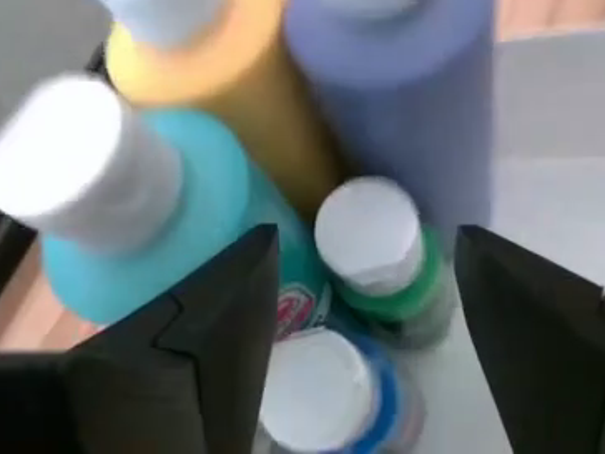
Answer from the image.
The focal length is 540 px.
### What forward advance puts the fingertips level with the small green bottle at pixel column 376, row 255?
1.7cm

